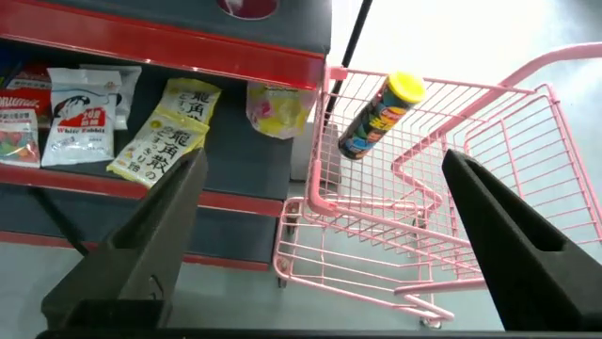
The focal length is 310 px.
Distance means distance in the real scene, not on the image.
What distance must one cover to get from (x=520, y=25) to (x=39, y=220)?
113.99 inches

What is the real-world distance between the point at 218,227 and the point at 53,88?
571 millimetres

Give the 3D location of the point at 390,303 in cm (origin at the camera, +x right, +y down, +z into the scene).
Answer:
(29.6, 42.7, 99.7)

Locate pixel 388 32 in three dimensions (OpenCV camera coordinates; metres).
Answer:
(0.549, -0.848, 1.898)

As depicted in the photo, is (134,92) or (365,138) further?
(134,92)

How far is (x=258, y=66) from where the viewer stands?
318 mm

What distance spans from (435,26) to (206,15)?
2099 mm

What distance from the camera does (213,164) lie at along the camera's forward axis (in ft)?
2.283

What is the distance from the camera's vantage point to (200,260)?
0.992 m

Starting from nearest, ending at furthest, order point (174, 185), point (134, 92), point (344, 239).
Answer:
point (174, 185), point (134, 92), point (344, 239)

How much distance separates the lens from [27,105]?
25.42 inches

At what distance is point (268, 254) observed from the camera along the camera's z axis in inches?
39.43

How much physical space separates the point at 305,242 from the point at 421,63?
132.1 cm

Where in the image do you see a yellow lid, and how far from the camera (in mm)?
(407, 88), 481 mm

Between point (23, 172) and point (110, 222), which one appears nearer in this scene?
point (23, 172)

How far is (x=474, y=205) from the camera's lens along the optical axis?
102 mm

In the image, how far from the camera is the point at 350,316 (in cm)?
109.1

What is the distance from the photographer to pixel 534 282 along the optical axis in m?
0.074

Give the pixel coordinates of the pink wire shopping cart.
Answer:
[395, 217]
